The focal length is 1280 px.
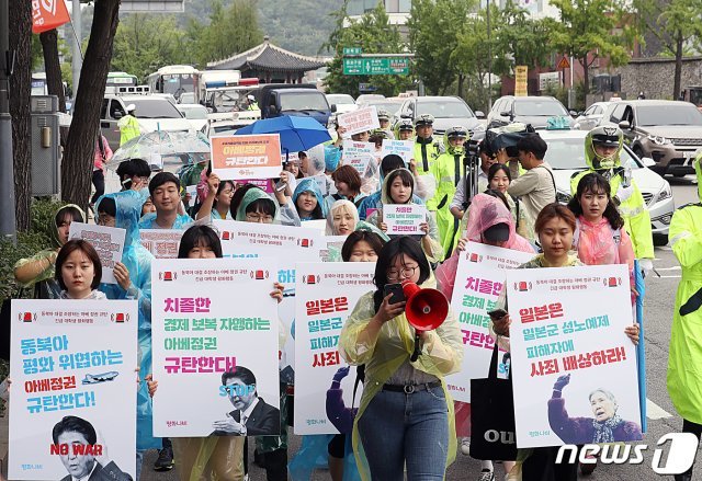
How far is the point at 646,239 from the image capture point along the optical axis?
841 cm

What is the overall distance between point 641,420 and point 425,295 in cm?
156

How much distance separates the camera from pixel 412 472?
213 inches

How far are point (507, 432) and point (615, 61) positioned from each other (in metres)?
46.2

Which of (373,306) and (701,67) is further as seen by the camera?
(701,67)

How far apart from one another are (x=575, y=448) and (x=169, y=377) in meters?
1.94

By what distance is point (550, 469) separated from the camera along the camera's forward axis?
5.92m

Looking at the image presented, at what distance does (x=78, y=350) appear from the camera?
19.0ft

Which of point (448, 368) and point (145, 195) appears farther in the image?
point (145, 195)

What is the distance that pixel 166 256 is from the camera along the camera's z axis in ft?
25.5

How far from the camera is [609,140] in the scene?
920 cm

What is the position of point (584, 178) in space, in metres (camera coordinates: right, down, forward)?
(1.36, -0.37, 7.49)

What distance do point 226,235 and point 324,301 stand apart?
1.33 m

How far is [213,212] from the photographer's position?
31.9ft

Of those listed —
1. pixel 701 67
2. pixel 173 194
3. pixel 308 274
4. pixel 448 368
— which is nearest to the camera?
pixel 448 368

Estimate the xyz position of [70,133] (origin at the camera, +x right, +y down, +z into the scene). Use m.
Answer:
(-3.30, -1.27, 15.07)

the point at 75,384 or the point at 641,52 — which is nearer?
the point at 75,384

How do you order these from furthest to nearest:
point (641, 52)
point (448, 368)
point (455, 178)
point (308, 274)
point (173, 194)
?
point (641, 52) → point (455, 178) → point (173, 194) → point (308, 274) → point (448, 368)

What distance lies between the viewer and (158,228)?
830 centimetres

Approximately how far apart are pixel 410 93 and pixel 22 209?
146ft

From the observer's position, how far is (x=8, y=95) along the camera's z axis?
1028 cm

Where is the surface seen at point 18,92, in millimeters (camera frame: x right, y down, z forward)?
(-3019, -1343, 11609)

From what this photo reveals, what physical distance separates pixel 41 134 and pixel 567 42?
40.2 metres
